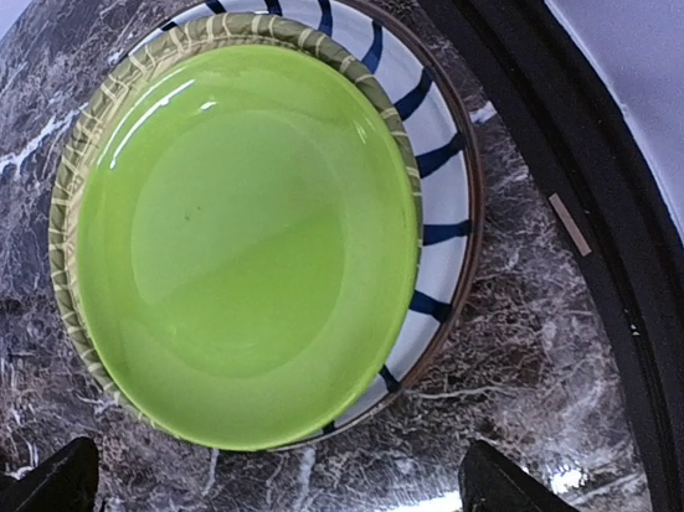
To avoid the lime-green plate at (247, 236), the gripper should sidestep right.
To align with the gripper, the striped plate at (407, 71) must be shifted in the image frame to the left.
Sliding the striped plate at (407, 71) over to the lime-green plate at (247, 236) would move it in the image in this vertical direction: down.
